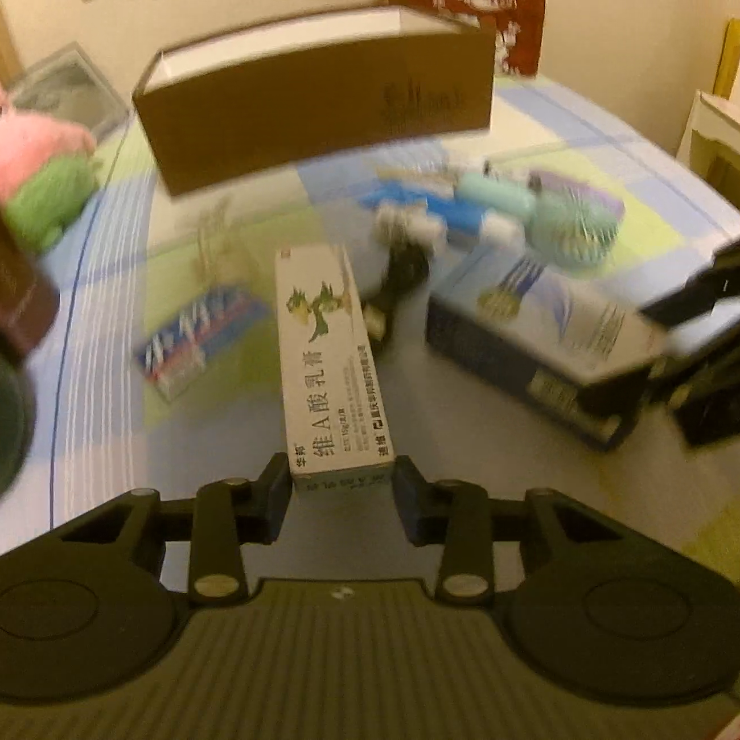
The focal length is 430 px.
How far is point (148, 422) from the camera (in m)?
0.228
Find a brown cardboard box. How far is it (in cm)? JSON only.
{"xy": [243, 101], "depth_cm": 30.7}
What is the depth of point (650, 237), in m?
0.281
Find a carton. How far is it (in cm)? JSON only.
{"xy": [338, 438], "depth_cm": 14.3}
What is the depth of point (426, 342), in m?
0.241
